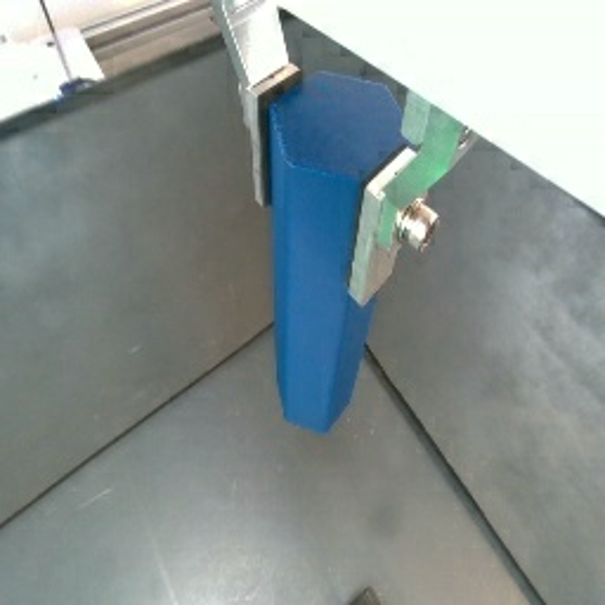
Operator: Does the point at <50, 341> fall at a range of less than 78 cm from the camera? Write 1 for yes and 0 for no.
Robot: 1
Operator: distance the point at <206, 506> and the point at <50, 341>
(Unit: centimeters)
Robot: Close to 17.3 cm.
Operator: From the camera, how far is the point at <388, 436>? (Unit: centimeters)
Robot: 36.9 cm from the camera.
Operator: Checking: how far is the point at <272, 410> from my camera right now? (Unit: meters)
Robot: I'd say 0.375 m.
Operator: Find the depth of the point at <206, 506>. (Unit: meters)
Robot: About 0.335 m.
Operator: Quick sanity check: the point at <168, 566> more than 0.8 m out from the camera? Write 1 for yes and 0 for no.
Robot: 0
